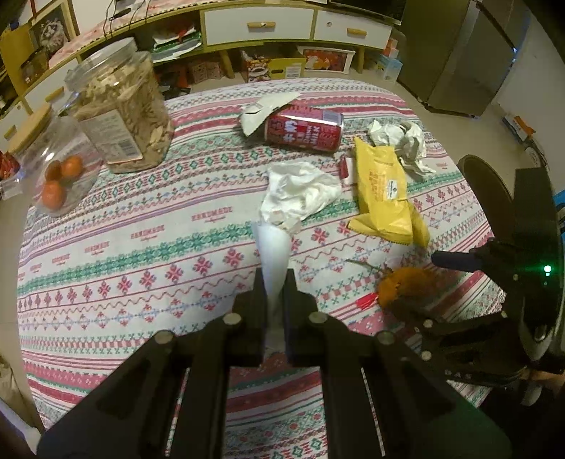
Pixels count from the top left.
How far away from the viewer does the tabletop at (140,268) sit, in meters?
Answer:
approximately 0.174 m
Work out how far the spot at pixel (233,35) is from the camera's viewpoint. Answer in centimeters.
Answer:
approximately 61.8 cm
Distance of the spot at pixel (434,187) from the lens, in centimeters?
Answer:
approximately 25.0 cm
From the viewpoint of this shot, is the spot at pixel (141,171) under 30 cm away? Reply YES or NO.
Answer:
YES
